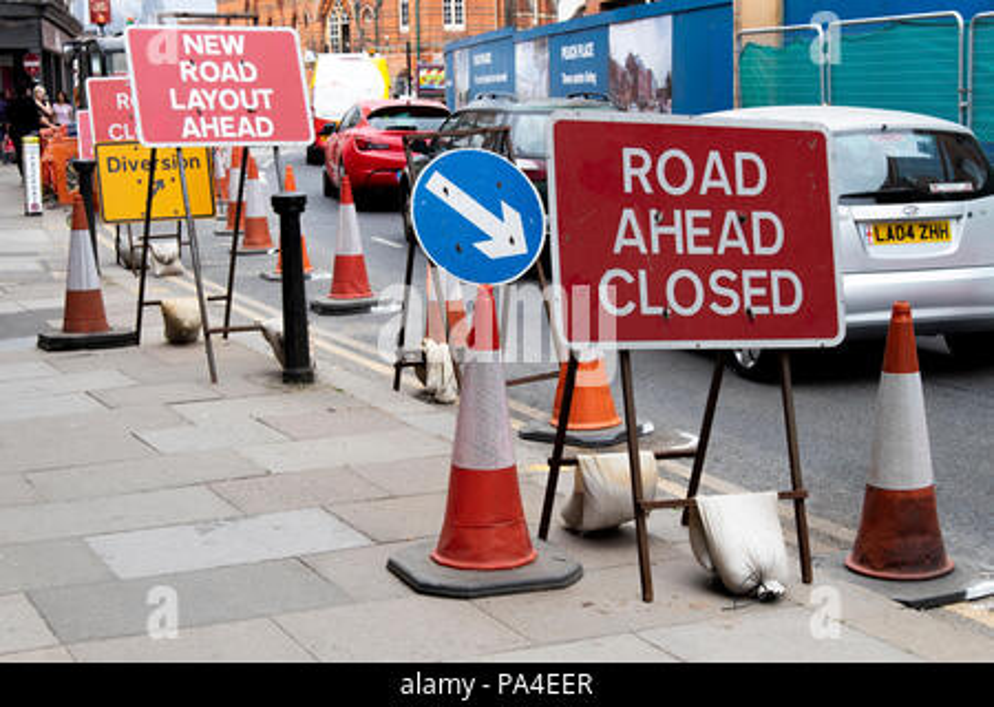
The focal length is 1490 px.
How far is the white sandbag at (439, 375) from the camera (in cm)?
838.3
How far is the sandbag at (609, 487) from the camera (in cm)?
556.6
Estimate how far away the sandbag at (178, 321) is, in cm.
1024.2
